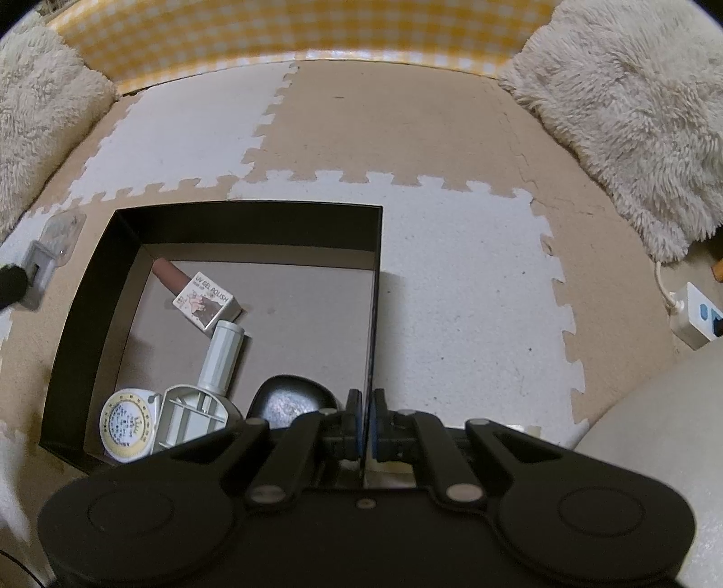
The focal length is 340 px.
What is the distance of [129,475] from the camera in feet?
0.17

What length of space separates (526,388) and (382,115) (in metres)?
0.32

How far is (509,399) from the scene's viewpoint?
0.692 feet

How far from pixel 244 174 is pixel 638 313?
0.40m

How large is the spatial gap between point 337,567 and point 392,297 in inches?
8.20

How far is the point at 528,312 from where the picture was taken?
9.41 inches

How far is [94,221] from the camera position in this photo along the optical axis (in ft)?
0.89

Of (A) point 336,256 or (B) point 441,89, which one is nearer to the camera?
(A) point 336,256

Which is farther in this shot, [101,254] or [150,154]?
[150,154]

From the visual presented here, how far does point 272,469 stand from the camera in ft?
0.20

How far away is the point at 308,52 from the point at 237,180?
30.3cm

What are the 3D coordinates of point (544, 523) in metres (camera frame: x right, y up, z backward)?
(0.030, -0.036, -0.043)

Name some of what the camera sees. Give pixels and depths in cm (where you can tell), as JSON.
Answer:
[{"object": "gel polish bottle", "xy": [199, 296], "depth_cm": 20.9}, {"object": "round yellow-rimmed tin", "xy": [127, 423], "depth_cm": 17.2}, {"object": "white power strip", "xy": [698, 319]}, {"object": "black box", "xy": [373, 317]}]

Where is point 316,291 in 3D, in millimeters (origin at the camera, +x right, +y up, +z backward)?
(-37, 16, -236)

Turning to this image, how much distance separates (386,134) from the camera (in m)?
0.32

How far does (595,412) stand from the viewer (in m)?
0.21

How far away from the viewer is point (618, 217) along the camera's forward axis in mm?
293

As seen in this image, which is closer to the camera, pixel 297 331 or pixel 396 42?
pixel 297 331
